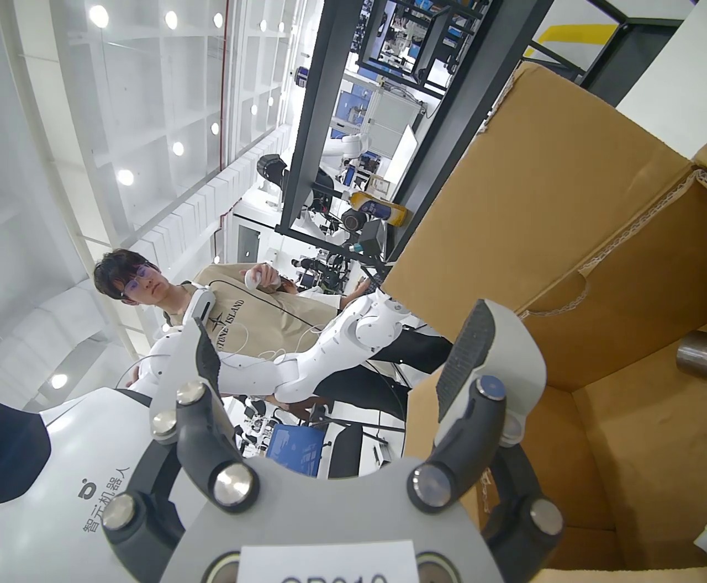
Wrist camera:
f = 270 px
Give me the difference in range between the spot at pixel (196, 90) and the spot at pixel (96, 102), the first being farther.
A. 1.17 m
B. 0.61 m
A
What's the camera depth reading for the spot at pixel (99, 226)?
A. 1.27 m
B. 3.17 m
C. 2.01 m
B
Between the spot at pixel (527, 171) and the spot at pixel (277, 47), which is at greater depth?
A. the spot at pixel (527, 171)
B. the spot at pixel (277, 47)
B
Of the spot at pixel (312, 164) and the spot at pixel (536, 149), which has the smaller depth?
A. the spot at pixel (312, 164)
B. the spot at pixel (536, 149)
B
